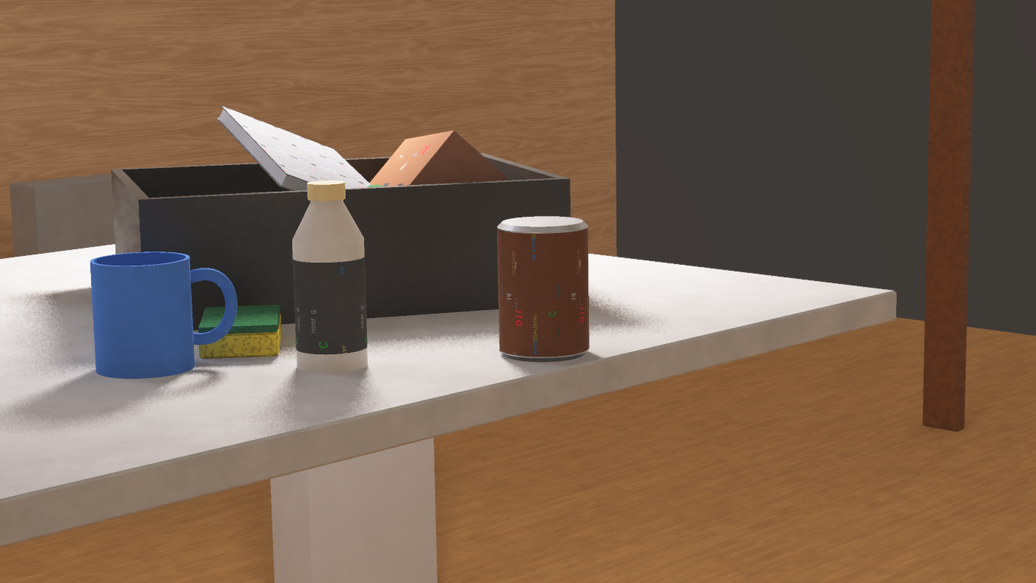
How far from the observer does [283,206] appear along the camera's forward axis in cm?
162.1

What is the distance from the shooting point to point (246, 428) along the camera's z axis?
124.9 centimetres

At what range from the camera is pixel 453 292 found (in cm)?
168.0

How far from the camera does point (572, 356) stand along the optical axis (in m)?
1.456

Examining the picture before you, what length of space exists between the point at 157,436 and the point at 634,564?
2.655 meters

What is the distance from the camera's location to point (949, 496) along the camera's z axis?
4.257m

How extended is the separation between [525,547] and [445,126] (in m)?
2.536

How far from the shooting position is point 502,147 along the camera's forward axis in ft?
21.076

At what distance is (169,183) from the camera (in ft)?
6.151

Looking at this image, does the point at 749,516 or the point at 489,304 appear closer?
the point at 489,304

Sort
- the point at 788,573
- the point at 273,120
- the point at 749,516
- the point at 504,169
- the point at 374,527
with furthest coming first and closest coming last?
the point at 273,120, the point at 749,516, the point at 788,573, the point at 374,527, the point at 504,169

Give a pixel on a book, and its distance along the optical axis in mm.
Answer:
(289, 154), 1741 mm

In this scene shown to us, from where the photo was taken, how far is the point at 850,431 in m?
4.885

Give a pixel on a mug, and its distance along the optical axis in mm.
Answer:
(150, 314), 1409 mm

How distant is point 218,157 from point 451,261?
3819mm

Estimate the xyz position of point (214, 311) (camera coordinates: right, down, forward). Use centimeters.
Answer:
(-26.2, 1.7, 155.8)

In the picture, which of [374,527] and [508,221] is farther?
[374,527]

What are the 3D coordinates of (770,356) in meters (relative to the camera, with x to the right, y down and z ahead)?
(0.827, 0.212, 5.896)

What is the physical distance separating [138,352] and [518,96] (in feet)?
16.805
